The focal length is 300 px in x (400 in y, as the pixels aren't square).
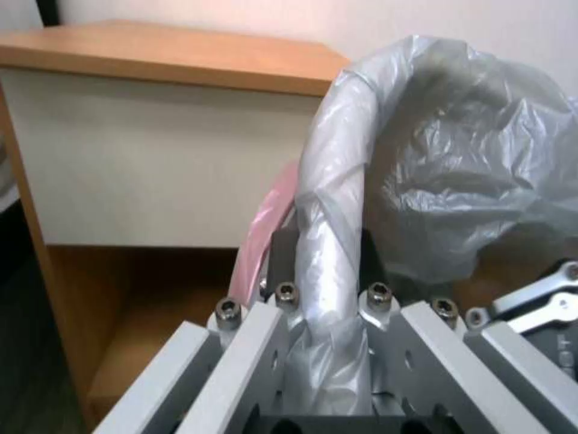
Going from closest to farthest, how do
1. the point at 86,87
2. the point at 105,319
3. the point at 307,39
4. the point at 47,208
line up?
the point at 86,87, the point at 47,208, the point at 105,319, the point at 307,39

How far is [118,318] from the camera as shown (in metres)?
0.540

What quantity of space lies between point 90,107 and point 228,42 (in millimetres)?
230

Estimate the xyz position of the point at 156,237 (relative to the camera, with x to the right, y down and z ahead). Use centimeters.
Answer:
(-15.9, 2.0, 34.9)

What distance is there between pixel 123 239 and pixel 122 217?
2.2 centimetres

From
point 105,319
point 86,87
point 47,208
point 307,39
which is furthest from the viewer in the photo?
point 307,39

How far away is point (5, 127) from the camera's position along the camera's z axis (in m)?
0.288

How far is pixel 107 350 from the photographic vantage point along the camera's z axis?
0.494m

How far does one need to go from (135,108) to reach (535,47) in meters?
0.829

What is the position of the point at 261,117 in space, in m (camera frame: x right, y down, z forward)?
(-0.030, -0.078, 0.310)

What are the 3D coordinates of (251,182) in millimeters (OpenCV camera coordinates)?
(-45, -28, 338)

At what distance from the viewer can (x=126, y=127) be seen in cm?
29.9

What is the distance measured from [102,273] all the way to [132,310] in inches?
4.04

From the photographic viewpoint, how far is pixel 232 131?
312mm

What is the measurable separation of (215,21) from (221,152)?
35.1 cm

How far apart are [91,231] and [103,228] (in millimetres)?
15

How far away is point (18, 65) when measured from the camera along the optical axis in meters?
0.257

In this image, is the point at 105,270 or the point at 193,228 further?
the point at 105,270

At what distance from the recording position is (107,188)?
1.052ft

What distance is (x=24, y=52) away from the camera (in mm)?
255

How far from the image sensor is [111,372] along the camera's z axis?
0.469 metres

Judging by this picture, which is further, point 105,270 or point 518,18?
point 518,18

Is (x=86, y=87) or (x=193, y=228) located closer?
(x=86, y=87)
